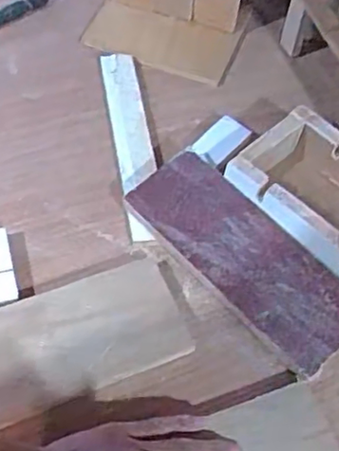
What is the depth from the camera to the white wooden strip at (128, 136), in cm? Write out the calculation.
Edge pixels: (116, 54), (151, 241)
Actual span across the view ≈ 21.0 cm
Apparent span = √((151 − 116)² + (241 − 54)²) = 190 px
Focal length ≈ 620 px
Distance = focal length × actual span / apparent span = 620 × 21.0 / 190 = 68.5 cm
